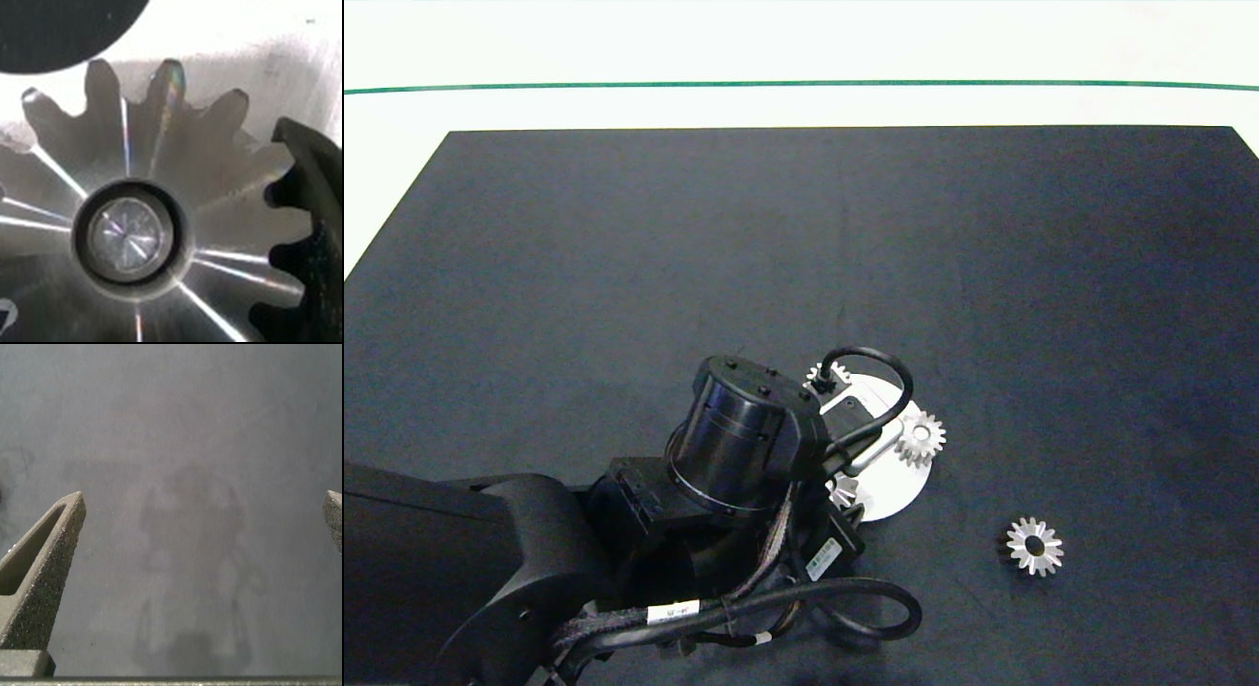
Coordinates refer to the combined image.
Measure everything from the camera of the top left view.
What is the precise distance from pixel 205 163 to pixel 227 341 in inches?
0.96

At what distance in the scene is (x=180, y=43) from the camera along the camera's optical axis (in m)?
0.135

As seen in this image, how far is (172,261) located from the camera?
0.101m

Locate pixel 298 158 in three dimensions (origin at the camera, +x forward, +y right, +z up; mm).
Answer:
(113, 19, 2)

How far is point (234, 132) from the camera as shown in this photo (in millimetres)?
106

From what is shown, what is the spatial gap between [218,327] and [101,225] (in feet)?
0.069

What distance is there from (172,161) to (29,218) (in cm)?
2.1

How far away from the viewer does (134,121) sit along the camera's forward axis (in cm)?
10.3

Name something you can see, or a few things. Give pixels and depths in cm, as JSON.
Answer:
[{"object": "larger gear", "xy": [127, 240], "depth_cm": 10.1}]

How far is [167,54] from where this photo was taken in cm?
13.4

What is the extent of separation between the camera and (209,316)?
0.324ft

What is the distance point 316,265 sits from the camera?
0.106 m

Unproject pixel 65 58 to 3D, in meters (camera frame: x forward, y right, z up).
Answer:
(0.139, -0.021, 0.022)

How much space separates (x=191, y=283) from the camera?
99 millimetres
